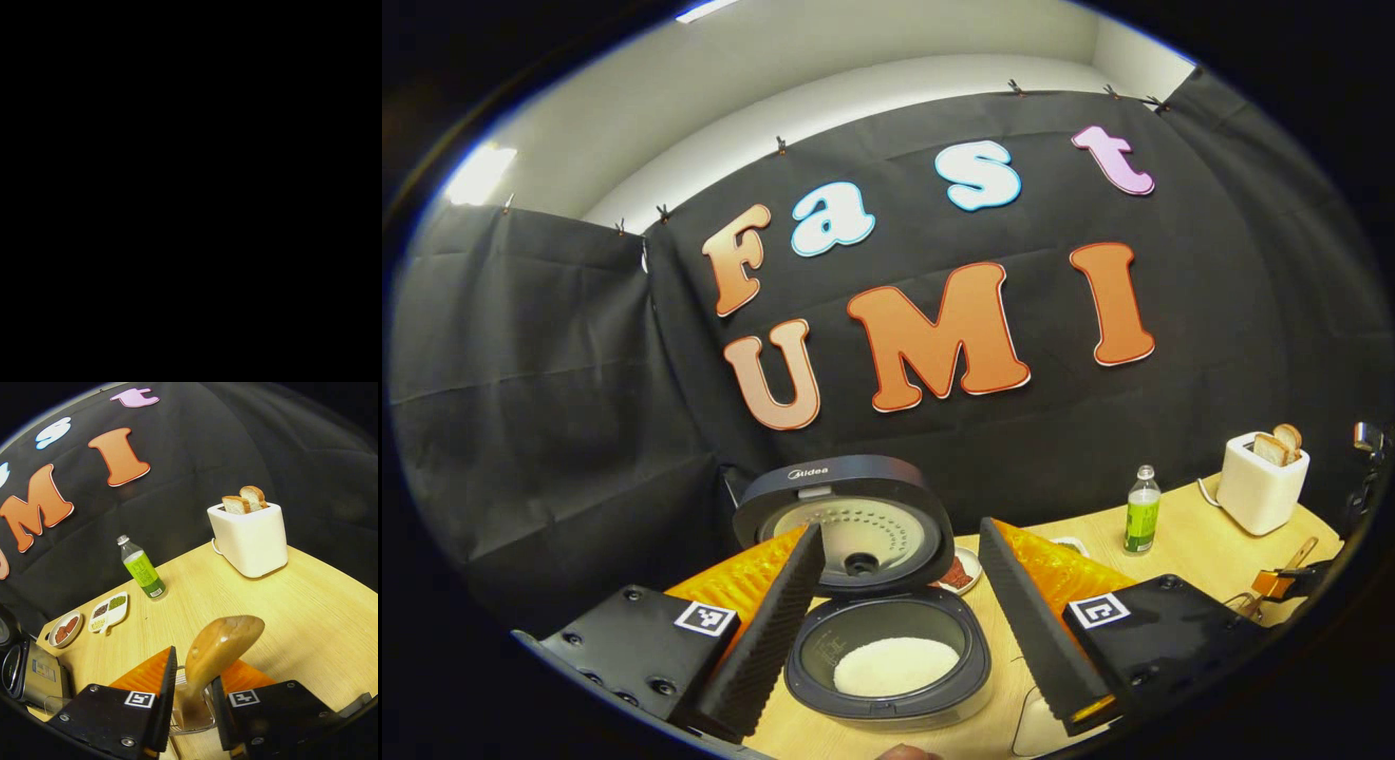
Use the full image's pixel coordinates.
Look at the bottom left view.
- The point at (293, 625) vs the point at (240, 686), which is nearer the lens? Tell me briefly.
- It's the point at (240, 686).
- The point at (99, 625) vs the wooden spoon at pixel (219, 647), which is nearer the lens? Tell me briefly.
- It's the wooden spoon at pixel (219, 647).
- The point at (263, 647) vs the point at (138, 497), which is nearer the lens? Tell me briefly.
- It's the point at (263, 647).
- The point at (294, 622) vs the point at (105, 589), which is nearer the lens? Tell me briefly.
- It's the point at (294, 622).
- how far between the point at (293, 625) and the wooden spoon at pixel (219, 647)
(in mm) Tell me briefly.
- approx 203 millimetres
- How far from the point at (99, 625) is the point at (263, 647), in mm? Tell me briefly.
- Around 412 millimetres.
